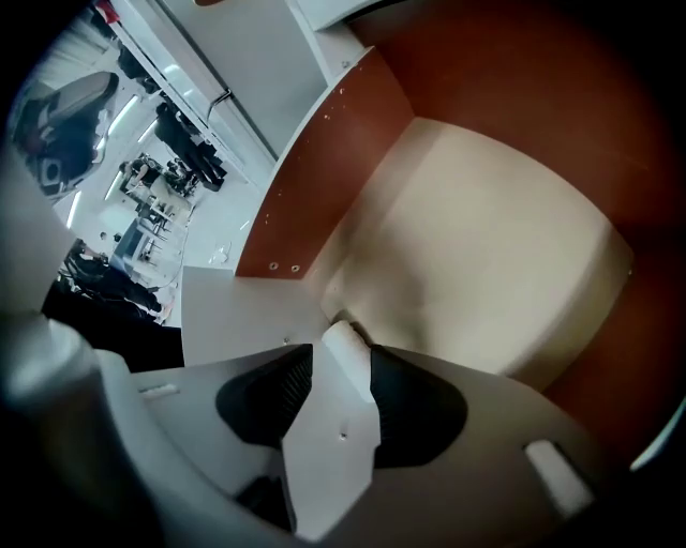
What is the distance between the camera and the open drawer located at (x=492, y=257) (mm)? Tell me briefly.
Roughly 107 mm from the viewpoint.
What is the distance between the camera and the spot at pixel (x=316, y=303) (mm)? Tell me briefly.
Roughly 222 mm from the viewpoint.
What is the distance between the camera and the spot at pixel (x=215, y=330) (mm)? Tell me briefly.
Roughly 115 mm from the viewpoint.
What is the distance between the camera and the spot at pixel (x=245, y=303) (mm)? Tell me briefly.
Roughly 154 mm from the viewpoint.
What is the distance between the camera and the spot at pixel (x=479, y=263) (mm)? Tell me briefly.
Roughly 113 mm from the viewpoint.
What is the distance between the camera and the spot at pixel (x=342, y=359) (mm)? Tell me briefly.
Roughly 161 mm from the viewpoint.
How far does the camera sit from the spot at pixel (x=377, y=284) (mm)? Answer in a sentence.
It's roughly 171 mm from the lens.
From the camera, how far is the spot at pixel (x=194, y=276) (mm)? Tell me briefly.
Depth: 133 mm.
